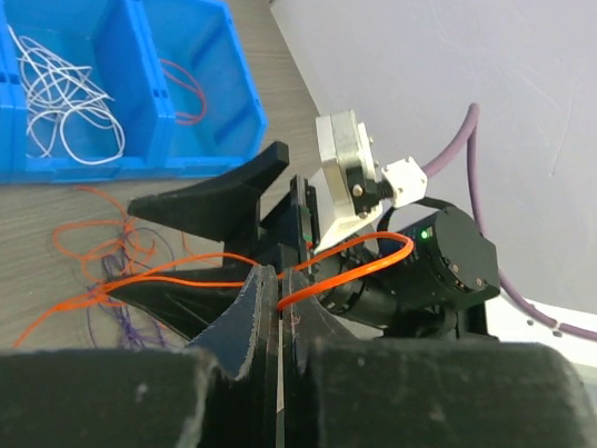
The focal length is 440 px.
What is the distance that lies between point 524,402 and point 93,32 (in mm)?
669

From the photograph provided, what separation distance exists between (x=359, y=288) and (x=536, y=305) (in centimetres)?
16.5

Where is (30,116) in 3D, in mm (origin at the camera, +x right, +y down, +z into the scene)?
(-309, -124, 492)

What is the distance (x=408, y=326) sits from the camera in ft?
1.069

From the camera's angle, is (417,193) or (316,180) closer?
(417,193)

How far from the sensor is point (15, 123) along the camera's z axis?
15.31 inches

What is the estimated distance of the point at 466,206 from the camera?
2.485 ft

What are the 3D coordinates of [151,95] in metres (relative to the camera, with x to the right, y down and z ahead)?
(-0.165, -0.145, 0.487)

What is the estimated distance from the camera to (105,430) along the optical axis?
0.030 meters

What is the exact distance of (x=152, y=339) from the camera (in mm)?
499

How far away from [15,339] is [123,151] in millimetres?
250

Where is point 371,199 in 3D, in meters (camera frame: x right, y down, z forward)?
(0.039, -0.013, 0.233)

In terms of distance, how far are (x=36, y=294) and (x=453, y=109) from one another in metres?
0.667

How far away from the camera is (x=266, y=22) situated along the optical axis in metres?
0.871

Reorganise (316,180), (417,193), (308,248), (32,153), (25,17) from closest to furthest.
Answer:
1. (417,193)
2. (308,248)
3. (316,180)
4. (32,153)
5. (25,17)

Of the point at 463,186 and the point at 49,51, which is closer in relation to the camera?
the point at 49,51

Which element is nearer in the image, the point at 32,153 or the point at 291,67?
the point at 32,153

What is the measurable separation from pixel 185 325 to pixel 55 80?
0.409 m

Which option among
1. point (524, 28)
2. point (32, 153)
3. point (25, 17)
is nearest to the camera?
point (32, 153)

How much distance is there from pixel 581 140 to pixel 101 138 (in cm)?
66.5

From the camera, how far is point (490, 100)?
701 mm

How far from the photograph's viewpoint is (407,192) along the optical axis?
228 mm

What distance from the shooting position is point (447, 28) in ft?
2.364
